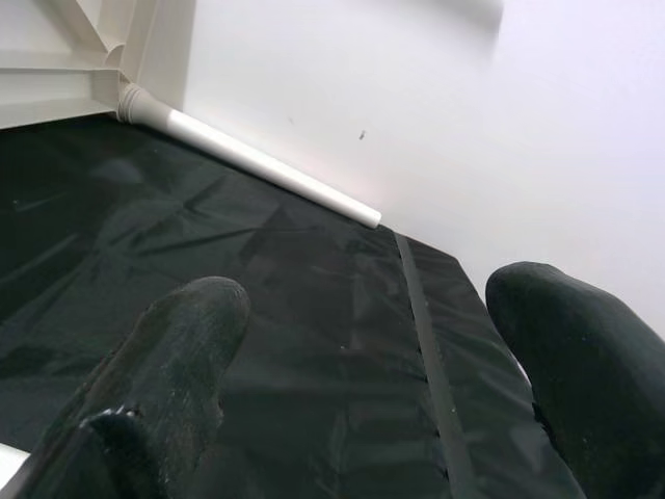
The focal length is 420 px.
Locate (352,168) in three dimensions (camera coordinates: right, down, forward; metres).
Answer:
(0.029, -0.099, 0.577)

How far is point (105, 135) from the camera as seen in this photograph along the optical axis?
458mm

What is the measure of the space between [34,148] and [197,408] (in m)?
0.39

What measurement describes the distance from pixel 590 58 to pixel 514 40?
0.10m

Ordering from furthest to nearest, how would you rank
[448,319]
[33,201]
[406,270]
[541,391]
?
[406,270]
[448,319]
[33,201]
[541,391]

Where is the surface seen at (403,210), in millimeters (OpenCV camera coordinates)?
(101, -43, 589)

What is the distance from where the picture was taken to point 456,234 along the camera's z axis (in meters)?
0.59

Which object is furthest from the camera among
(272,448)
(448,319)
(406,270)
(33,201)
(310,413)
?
(406,270)

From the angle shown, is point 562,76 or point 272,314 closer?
point 272,314

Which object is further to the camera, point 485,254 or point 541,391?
point 485,254

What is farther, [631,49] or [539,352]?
[631,49]

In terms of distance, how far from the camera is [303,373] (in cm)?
26.5

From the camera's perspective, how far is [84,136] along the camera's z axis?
0.43 m

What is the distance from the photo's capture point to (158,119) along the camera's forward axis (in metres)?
0.54

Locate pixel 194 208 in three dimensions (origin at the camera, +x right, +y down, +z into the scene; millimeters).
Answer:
(-128, -31, 397)

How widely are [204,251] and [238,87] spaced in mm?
298

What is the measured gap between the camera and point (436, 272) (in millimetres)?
532

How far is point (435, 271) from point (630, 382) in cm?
47.9

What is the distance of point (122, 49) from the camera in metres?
0.47

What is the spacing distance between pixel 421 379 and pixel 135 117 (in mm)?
461

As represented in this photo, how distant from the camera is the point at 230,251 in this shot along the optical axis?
359 mm

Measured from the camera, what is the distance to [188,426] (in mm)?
66

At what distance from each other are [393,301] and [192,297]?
34.1 cm
